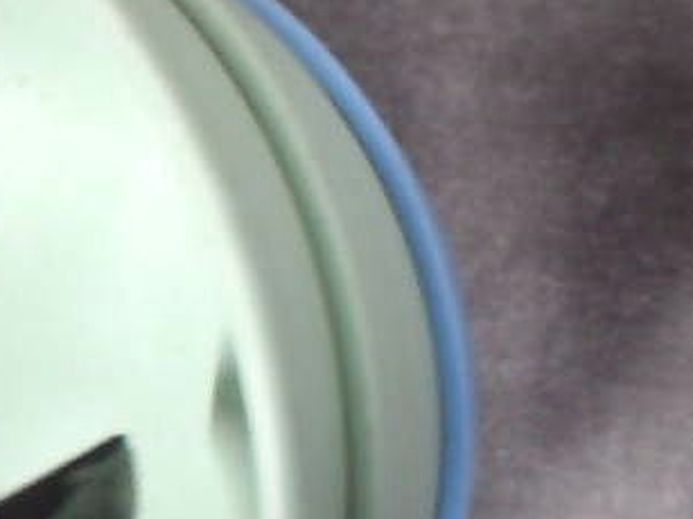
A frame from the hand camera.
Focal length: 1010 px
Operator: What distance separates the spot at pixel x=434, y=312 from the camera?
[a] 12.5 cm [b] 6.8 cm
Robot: a
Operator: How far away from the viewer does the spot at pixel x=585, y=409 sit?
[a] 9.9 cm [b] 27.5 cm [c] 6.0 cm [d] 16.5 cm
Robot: d
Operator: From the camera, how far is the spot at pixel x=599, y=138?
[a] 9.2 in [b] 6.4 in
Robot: b
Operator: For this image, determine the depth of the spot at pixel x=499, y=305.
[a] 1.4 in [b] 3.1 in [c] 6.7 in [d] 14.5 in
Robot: c
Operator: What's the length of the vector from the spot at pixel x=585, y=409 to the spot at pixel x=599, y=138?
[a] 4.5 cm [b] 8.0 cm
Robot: a
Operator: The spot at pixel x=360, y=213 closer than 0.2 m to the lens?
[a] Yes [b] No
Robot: a
